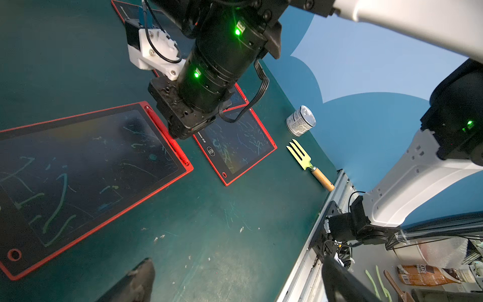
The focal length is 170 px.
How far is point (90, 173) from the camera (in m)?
0.215
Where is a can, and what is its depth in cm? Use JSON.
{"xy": [300, 121], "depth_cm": 51.3}
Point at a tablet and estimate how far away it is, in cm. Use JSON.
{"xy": [235, 145], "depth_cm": 37.9}
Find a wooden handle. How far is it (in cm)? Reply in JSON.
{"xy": [319, 175], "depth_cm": 50.9}
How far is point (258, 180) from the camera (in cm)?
37.8
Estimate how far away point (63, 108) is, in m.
0.226
